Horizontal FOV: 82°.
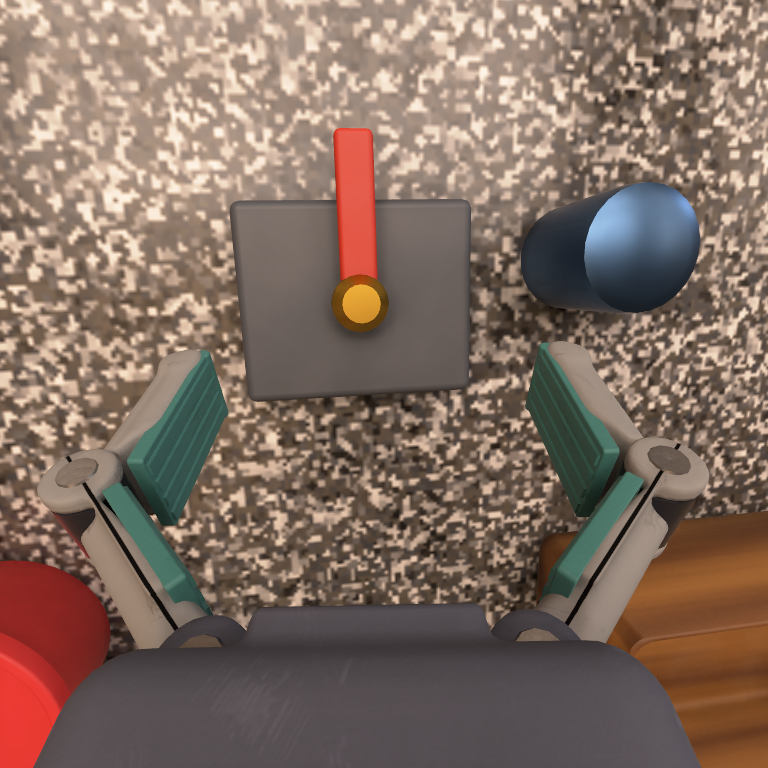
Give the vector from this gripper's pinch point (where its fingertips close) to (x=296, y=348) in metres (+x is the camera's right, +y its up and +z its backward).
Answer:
(-0.042, 0.016, -0.087)

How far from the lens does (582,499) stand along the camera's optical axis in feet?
0.34

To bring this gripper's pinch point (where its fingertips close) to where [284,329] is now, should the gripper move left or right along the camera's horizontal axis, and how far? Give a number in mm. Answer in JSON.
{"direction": "left", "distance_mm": 48}

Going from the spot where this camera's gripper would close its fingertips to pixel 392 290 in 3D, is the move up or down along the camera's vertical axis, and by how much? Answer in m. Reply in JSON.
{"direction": "up", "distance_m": 0.046}

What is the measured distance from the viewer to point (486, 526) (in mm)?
277

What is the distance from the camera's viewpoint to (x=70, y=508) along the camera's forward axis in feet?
0.28

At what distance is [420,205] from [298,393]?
4.46 inches

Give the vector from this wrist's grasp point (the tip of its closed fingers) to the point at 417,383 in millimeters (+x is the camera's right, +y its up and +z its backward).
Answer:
(21, -2, -100)

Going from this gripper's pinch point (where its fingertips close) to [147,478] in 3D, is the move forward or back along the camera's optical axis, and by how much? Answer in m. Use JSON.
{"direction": "back", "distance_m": 0.039}

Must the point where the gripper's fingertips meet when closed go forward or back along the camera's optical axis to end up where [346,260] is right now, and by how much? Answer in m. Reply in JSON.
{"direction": "forward", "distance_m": 0.070}

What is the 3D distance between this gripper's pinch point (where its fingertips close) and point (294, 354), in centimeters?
9.9

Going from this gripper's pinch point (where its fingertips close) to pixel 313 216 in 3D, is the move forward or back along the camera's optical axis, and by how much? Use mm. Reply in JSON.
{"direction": "forward", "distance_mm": 75}

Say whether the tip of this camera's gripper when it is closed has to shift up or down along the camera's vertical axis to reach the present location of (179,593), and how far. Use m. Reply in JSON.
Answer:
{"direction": "down", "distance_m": 0.038}

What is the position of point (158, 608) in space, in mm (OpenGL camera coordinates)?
(-38, -37, -73)

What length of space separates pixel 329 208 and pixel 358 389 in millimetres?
91

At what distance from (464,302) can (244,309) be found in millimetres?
112

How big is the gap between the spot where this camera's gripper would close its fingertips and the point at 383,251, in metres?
0.10

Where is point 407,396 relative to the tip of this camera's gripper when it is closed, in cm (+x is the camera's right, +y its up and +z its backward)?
(1.6, -0.9, -11.5)

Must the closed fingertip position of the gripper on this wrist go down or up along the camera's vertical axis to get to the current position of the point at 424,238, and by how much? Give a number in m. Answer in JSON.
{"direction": "up", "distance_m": 0.071}

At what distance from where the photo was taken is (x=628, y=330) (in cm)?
26.1
